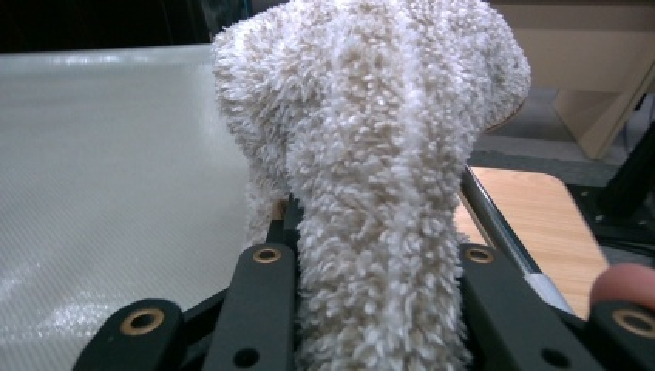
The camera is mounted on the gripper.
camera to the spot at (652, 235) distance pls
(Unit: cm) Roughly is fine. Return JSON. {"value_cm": 119}
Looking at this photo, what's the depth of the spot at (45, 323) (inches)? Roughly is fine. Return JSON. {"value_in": 12}
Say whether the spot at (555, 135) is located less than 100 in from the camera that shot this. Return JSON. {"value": true}
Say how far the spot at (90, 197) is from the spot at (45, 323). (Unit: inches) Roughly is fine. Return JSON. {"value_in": 7}
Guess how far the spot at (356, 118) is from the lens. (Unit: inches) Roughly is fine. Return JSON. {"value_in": 3}
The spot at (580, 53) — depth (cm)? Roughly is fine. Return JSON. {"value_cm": 133}
